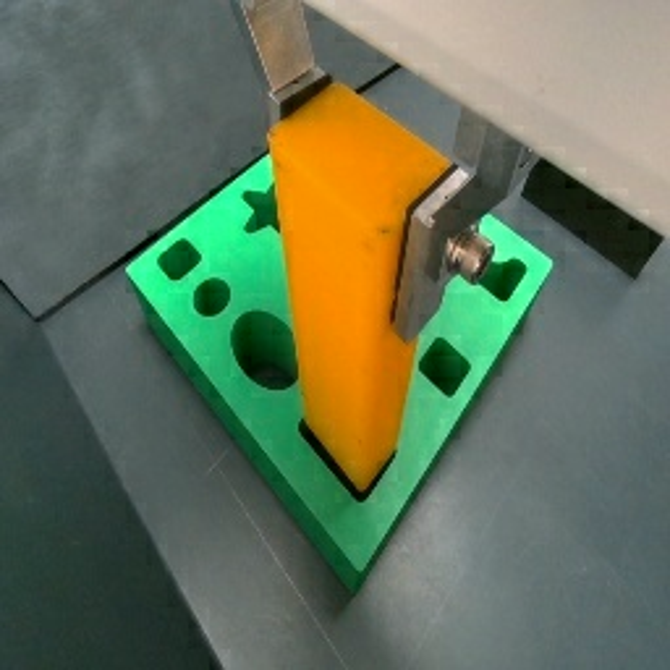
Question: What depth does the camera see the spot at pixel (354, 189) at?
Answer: 11.5 centimeters

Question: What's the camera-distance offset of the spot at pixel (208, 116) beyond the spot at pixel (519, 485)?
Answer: 11.4 centimeters

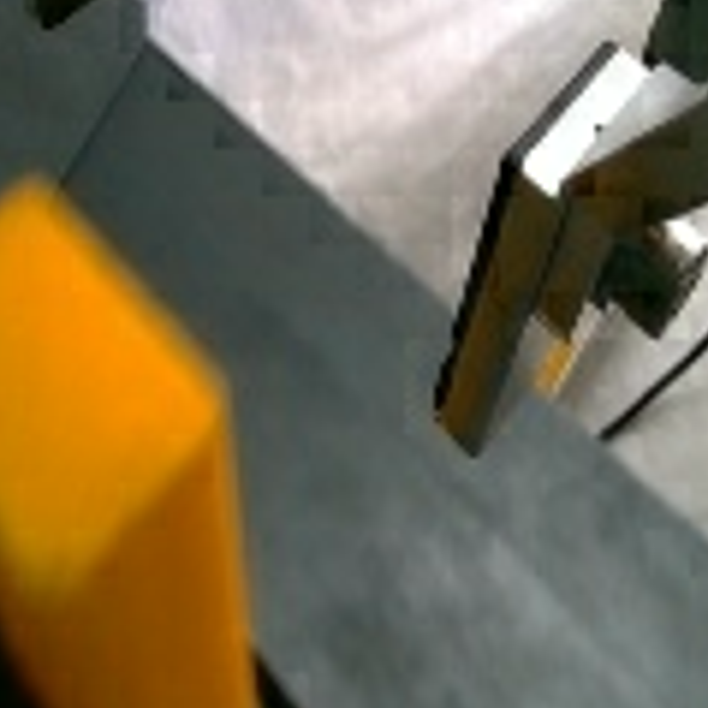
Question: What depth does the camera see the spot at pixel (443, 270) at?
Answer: 63.7 centimeters

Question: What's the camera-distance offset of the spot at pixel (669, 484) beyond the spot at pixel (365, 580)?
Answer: 14.9 centimeters

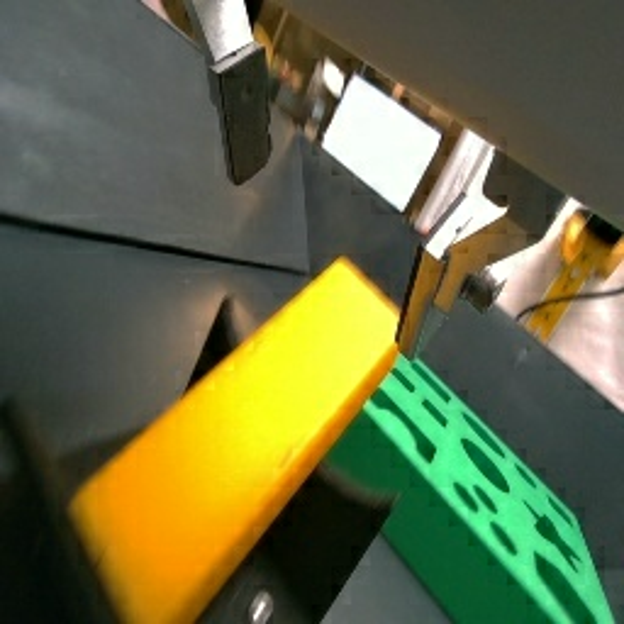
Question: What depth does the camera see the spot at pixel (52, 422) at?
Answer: 19.0 centimeters

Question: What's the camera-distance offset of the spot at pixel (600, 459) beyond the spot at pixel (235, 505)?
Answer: 34.6 centimeters

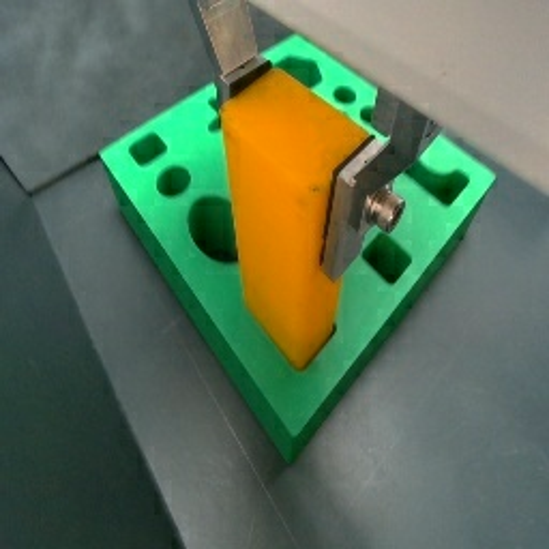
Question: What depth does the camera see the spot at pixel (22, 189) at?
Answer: 31.4 centimeters

